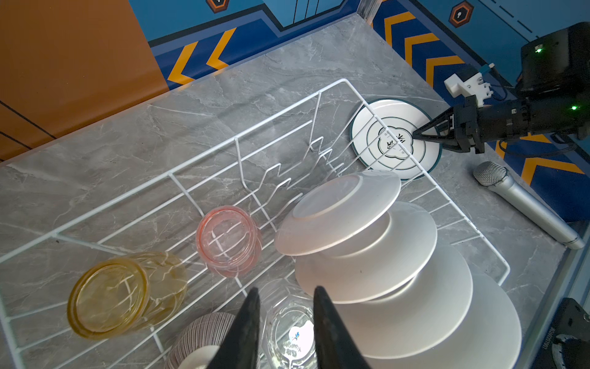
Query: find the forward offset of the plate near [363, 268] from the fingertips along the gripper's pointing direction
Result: In the gripper's forward direction, the gap from the tips to the plate near [363, 268] measures 8.7 cm.
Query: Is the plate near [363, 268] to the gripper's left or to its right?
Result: Relative to the gripper, the plate near [363, 268] is on the right.
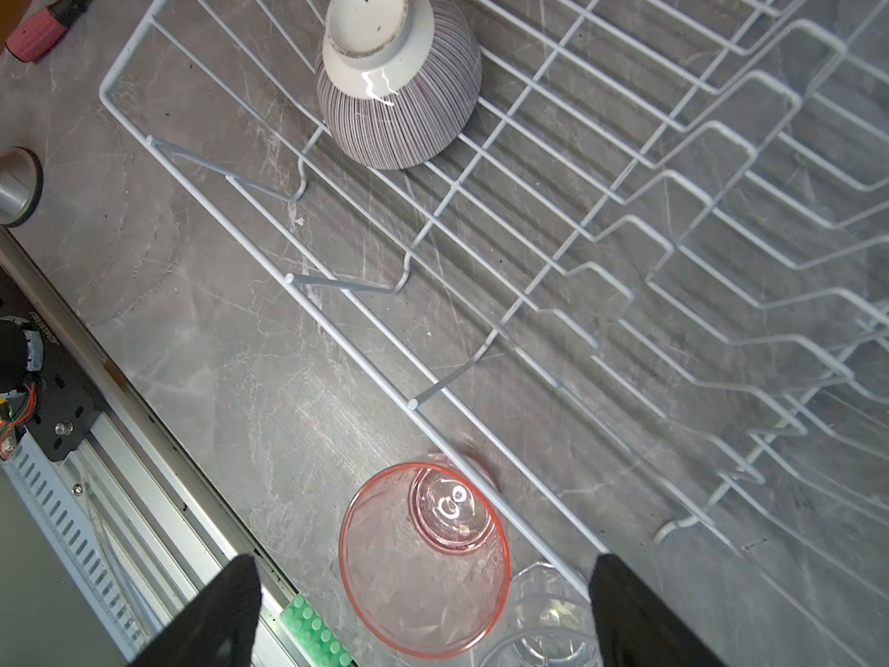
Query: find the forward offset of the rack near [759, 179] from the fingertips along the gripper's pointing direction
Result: In the gripper's forward direction, the gap from the tips to the rack near [759, 179] measures 19.6 cm.
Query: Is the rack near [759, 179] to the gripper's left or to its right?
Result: Relative to the gripper, the rack near [759, 179] is on the right.
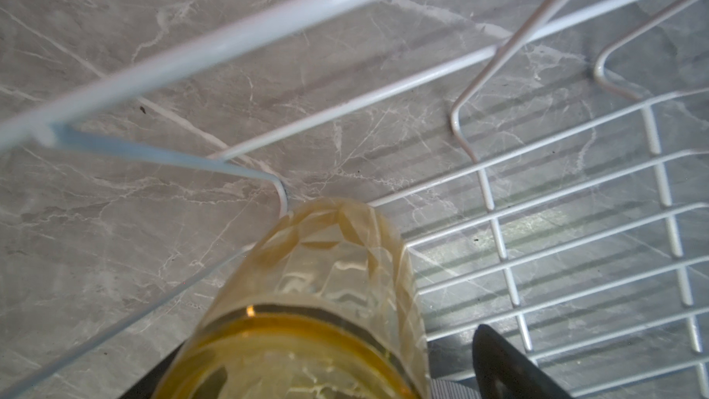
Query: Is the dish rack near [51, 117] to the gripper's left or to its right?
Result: Relative to the gripper, the dish rack near [51, 117] is on the left.
